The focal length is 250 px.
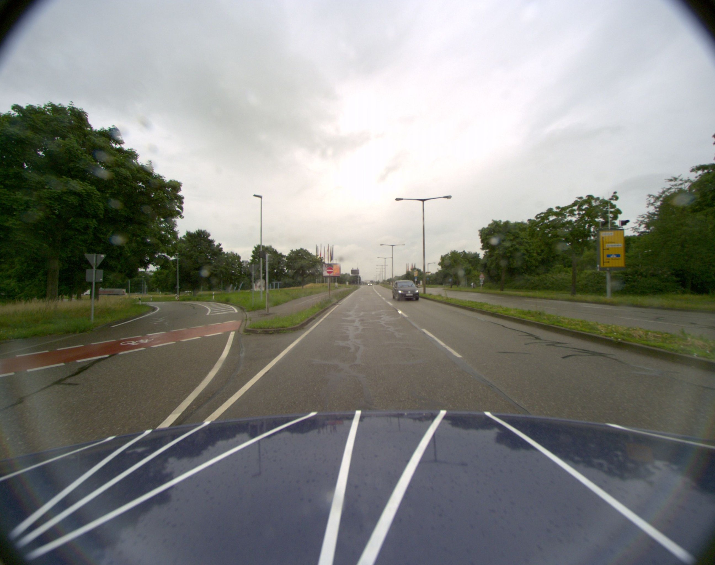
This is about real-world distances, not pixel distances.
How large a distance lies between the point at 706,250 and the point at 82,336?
42351mm

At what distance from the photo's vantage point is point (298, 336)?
8.19 m

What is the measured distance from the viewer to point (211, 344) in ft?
24.3

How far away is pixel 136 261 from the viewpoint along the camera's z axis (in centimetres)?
2787

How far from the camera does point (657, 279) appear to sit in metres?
22.1

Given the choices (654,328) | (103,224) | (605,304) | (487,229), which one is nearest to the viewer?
(654,328)

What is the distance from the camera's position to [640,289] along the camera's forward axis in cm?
2248

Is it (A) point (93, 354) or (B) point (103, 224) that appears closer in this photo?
(A) point (93, 354)

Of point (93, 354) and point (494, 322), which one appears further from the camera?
point (494, 322)

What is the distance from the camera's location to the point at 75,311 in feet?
44.4

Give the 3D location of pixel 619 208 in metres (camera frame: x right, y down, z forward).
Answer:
(22.37, -6.53, 21.54)

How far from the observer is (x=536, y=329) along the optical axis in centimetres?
770

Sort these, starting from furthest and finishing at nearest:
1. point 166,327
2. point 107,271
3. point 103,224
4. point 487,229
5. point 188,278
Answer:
point 188,278
point 487,229
point 107,271
point 103,224
point 166,327

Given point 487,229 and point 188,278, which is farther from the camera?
point 188,278

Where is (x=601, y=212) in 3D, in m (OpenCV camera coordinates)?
(20.55, -6.12, 21.26)

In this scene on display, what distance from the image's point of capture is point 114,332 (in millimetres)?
10729

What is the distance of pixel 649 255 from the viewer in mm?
23177

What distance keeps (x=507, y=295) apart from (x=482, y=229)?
36.2 ft

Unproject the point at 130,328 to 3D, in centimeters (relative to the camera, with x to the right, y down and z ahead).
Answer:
(-1067, 201, 1174)

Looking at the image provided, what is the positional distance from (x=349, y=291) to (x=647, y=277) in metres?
31.7

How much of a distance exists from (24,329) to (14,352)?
3931 mm

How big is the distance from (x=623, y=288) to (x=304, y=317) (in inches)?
1199

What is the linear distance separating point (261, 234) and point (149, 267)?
16.4m
